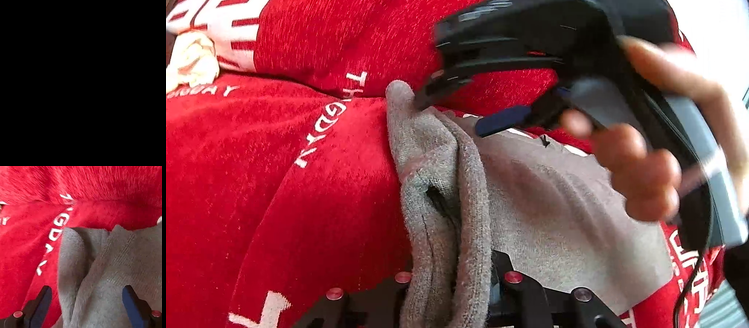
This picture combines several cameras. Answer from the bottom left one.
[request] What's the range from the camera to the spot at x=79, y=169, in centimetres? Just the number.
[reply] 15.2
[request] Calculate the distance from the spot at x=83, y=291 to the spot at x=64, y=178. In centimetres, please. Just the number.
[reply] 16.6
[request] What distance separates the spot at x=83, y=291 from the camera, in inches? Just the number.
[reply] 5.6
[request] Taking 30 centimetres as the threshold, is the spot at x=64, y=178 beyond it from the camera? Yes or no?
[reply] No
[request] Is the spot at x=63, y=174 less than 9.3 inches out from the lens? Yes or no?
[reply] Yes
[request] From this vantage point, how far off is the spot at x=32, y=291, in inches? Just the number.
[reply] 9.3
